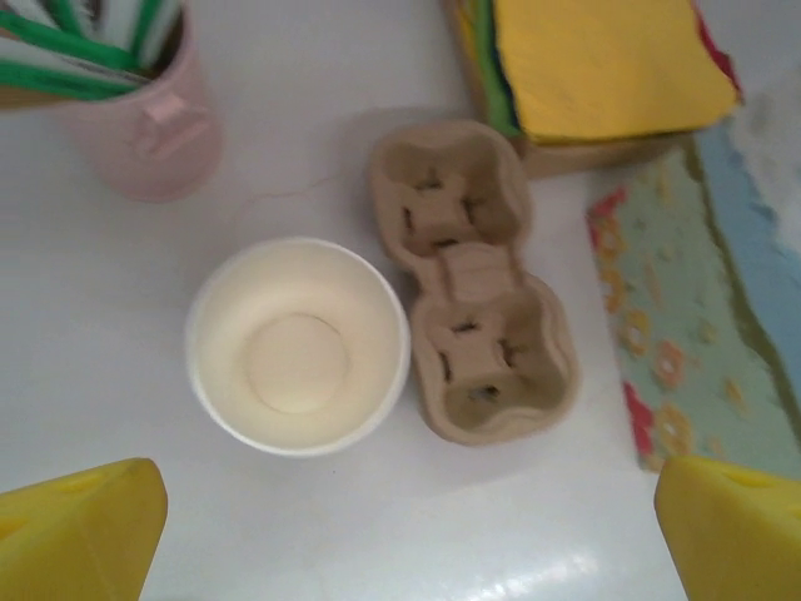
Should a gripper that must stay clear of the lidless cup at pixel (x=298, y=347) avoid moving left from the empty carrier at pixel (x=469, y=328), as seen by the camera?
A: yes
B: no
A
Were the empty carrier at pixel (x=469, y=328) swapped with the lidless cup at pixel (x=298, y=347), would the empty carrier at pixel (x=469, y=328) move toward the right side of the frame?
A: yes
B: no
B
